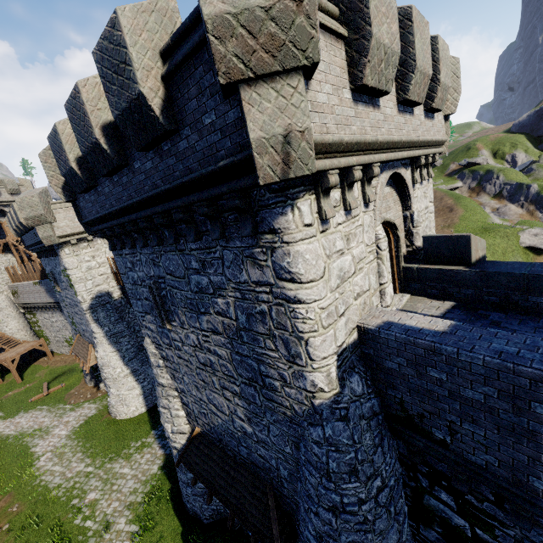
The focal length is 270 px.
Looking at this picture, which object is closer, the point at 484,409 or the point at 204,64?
the point at 204,64

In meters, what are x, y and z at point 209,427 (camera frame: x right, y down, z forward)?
(-2.40, 6.08, 10.60)

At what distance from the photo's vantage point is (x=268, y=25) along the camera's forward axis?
10.8 feet

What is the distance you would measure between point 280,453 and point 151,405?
18.1m

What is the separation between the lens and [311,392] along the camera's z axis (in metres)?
5.82

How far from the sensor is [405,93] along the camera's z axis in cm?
654

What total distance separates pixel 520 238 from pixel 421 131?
32.2 meters

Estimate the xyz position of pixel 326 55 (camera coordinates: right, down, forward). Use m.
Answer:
(0.88, -3.47, 4.36)

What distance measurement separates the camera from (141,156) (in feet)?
20.4

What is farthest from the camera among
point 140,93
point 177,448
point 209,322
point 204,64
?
point 177,448

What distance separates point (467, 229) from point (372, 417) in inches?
1509

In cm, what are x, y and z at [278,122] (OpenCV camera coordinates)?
(10, -206, 376)

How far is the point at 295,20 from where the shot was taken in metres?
3.28

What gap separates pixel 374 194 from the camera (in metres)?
6.60

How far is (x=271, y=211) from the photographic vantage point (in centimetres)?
487

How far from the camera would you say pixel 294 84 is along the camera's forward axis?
12.0ft

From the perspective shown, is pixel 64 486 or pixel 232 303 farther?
pixel 64 486

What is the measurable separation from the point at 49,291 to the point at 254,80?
120 ft

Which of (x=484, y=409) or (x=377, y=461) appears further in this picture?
(x=377, y=461)

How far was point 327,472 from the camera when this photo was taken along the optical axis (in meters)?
6.00

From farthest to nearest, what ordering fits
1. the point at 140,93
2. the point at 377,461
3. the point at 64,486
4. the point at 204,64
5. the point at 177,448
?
1. the point at 64,486
2. the point at 177,448
3. the point at 377,461
4. the point at 140,93
5. the point at 204,64

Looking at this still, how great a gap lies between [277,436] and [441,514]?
14.9ft

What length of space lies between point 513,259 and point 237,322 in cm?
3604
